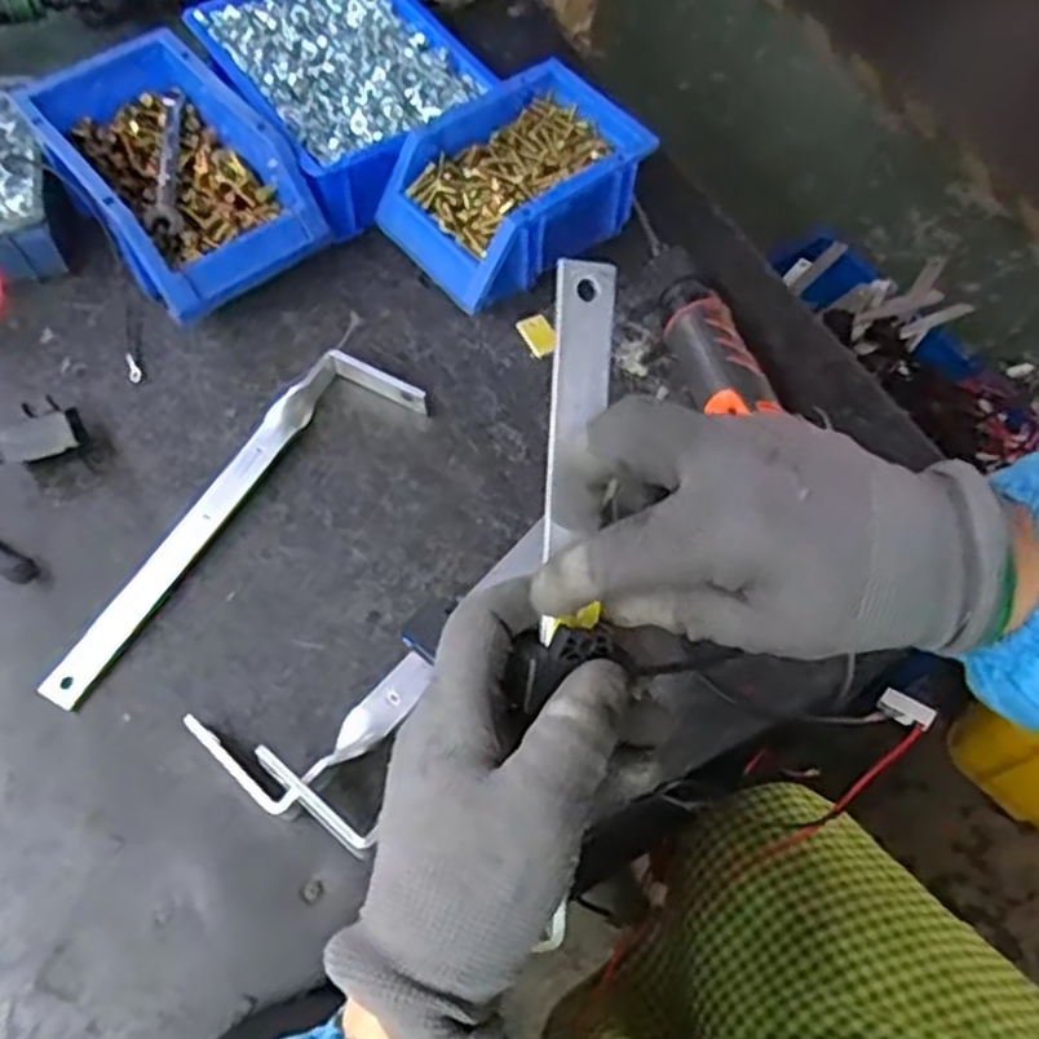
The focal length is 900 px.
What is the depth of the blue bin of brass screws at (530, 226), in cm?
57.7
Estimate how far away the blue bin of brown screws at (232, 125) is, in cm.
57.6
